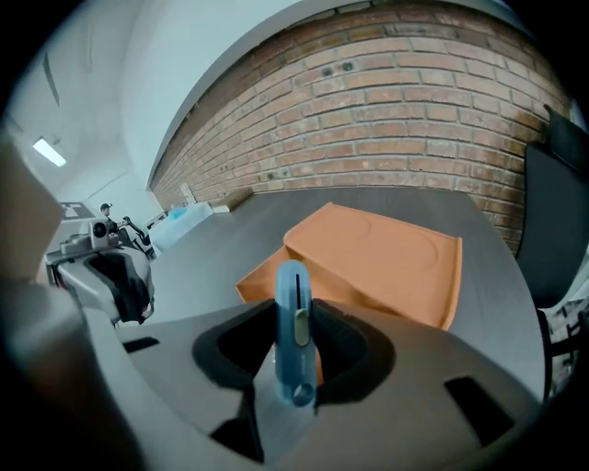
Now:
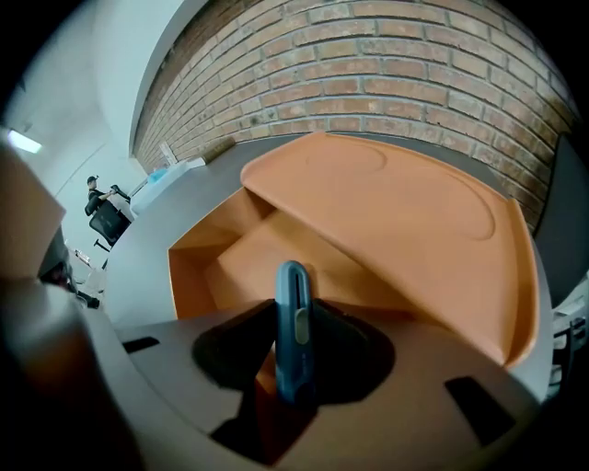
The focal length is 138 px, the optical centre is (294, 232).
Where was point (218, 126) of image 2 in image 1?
[238, 177]
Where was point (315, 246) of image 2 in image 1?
[331, 281]
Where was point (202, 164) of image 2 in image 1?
[226, 210]
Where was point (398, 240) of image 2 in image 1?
[373, 274]
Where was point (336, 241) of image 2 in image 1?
[344, 277]
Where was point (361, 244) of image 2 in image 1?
[355, 277]
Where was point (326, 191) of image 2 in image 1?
[337, 251]
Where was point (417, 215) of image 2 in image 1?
[384, 261]
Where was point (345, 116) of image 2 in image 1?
[345, 174]
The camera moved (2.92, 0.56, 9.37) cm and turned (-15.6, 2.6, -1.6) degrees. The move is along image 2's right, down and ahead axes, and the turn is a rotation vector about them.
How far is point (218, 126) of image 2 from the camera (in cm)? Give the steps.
Match in image 1: (238, 177)
Lens distortion: too large to triangulate
Estimated depth ≈ 57.2 cm
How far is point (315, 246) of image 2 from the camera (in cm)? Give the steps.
Match in image 1: (331, 281)
Lens distortion: small
Without the rotation = (331, 281) rotated by (15.6, -2.6, 1.6) degrees = (322, 242)
Shift in x = 322 - 315 = 7 px, too small to triangulate
Estimated depth ≈ 14.1 cm
